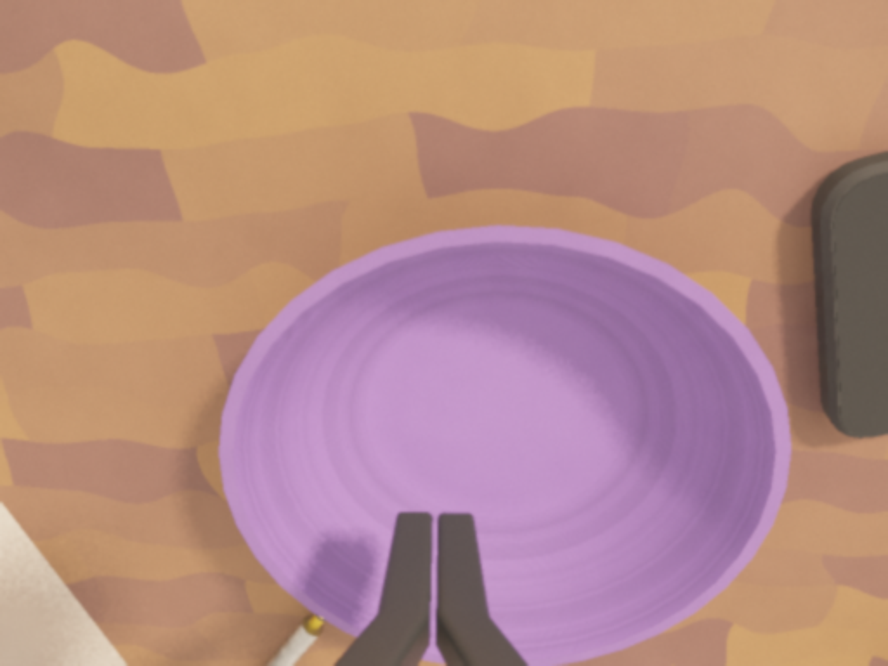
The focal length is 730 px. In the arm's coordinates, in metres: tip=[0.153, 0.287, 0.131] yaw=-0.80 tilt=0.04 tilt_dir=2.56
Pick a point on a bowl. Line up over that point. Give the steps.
Bowl: at (515, 427)
Where the gripper would land: (443, 416)
Error right in the image ≈ 0.018 m
Error up in the image ≈ -0.003 m
Image right, in the arm's axes = (cos(yaw), sin(yaw)) = (cos(-0.80), sin(-0.80)) = (0.697, -0.717)
Image up, in the arm's axes = (-sin(yaw), cos(yaw)) = (0.717, 0.697)
Move = error right · image right + error up · image up = 0.018 · (0.697, -0.717) + (-0.003) · (0.717, 0.697) = (0.010, -0.015) m
Goal = tip + move = (0.153, 0.287) + (0.010, -0.015) = (0.163, 0.272) m
Distance to move = √(0.010² + (-0.015)²) = 0.018 m
Lined up already (within 0.02 m)? 0.018 < 0.02, so yes
